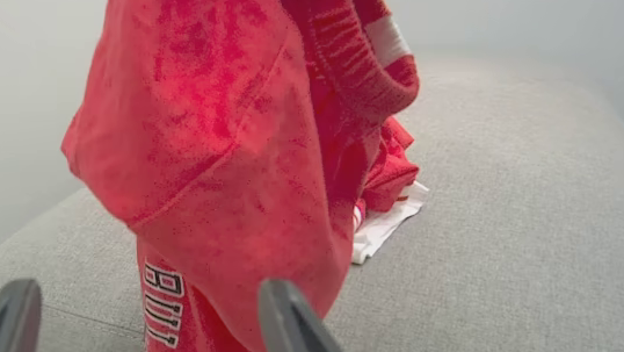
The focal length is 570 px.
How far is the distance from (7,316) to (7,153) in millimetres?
785

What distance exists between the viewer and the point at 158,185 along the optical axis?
0.15 metres

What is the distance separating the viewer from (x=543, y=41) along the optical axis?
128.4 cm

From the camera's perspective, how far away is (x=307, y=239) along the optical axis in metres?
0.17

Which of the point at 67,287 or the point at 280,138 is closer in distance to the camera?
the point at 280,138

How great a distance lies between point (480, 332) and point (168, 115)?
10.22 inches

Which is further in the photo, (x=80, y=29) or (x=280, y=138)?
(x=80, y=29)

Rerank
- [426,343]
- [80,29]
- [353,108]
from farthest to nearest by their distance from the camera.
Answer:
1. [80,29]
2. [426,343]
3. [353,108]

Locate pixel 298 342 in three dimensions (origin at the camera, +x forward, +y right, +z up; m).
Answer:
(0.083, -0.002, -0.024)

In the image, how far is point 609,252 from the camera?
0.44 m

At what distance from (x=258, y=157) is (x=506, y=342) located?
0.24m

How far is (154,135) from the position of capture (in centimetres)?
14.7

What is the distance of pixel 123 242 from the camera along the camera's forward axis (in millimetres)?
422

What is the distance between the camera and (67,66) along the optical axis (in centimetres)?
88.2

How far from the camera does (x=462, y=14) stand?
4.329 ft

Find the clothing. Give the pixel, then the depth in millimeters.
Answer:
(215, 121), 157 millimeters

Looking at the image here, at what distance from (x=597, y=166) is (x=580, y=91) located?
1.315 ft

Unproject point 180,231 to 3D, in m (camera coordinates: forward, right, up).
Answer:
(0.153, -0.035, -0.015)

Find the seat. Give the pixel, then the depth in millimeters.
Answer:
(528,342), 342 millimeters
